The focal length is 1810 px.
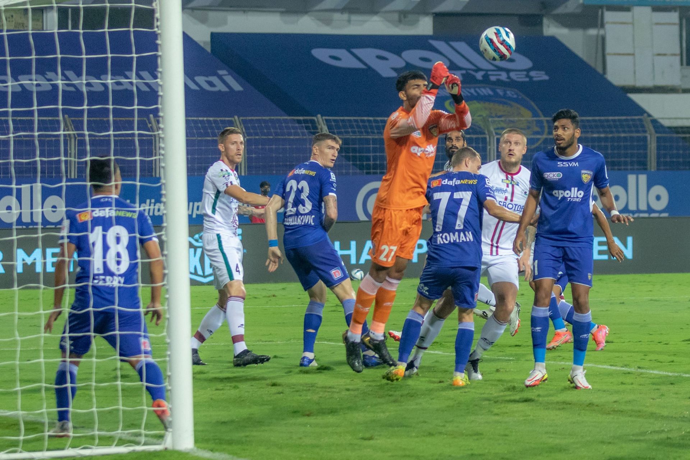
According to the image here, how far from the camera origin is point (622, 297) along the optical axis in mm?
26453

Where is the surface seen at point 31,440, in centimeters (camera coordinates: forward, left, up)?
(957, 165, -111)

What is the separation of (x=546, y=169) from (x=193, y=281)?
18075 millimetres

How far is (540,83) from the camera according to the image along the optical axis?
55.3 m

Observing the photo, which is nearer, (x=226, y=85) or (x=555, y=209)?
(x=555, y=209)

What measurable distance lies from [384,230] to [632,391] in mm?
2295

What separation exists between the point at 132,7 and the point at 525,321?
1231cm

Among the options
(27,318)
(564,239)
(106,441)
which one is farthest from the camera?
(27,318)

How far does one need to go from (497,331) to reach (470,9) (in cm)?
4741

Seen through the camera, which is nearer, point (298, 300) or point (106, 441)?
point (106, 441)

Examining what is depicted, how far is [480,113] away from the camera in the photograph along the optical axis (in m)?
51.8

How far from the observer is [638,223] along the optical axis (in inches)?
1316

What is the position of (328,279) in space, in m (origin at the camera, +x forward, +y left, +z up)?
(14.79, 0.13, -0.40)

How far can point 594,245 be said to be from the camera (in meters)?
34.3

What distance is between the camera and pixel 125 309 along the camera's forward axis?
378 inches

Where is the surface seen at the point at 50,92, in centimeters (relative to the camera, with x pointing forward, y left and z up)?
(4509, 731, 341)

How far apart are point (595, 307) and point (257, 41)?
98.8 feet

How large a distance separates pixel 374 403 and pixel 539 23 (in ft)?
168

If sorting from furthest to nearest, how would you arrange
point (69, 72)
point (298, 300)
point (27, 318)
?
1. point (69, 72)
2. point (298, 300)
3. point (27, 318)

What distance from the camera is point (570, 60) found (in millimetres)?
57406

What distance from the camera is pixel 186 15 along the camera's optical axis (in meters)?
53.7

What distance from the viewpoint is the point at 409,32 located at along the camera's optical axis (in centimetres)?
5903

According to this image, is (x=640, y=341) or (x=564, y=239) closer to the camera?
(x=564, y=239)
